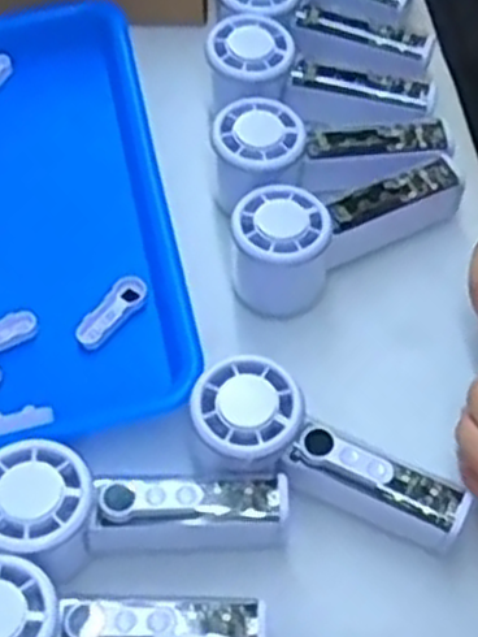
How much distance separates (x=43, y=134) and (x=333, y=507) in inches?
12.73

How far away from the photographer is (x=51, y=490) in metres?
0.484

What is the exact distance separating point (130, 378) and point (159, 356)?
2.1 centimetres

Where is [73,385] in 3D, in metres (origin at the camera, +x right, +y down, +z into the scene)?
(-0.093, 0.038, 0.571)

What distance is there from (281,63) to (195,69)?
0.090 metres

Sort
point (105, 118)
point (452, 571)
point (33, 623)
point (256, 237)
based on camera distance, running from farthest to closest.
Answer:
point (105, 118), point (256, 237), point (452, 571), point (33, 623)

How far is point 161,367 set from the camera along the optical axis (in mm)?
572

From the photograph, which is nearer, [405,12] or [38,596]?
[38,596]

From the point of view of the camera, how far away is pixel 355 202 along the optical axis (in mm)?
597

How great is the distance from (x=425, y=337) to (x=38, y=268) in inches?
9.49

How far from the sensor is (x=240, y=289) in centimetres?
60.1

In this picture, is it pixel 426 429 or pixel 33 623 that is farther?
pixel 426 429

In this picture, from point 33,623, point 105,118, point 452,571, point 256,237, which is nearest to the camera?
point 33,623

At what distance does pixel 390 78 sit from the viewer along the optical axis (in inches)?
25.77

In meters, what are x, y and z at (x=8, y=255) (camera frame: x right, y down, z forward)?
(-0.141, -0.039, 0.626)

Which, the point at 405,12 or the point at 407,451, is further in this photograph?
the point at 405,12

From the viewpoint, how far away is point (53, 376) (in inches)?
22.60

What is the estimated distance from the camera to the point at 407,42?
26.47 inches

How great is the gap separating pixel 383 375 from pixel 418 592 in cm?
13.3

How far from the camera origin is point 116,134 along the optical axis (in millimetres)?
654

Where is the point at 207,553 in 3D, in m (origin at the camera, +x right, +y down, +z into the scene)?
(-0.016, 0.123, 0.515)

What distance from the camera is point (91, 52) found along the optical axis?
2.266 feet

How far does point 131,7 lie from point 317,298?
28.0 centimetres
